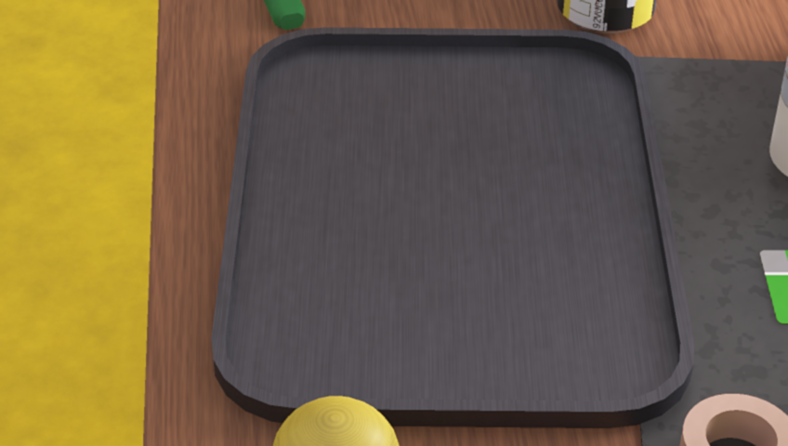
The camera's distance to the surface at (368, 361) comes out to 0.790 metres.
The camera's distance to the tray at pixel (451, 232) comes out to 0.860 metres.
The camera's distance to the surface at (54, 80) comes out to 1.972 metres.
The camera's distance to the surface at (268, 177) comes out to 0.893 metres.
The camera's distance to the surface at (438, 50) comes out to 0.983 metres.
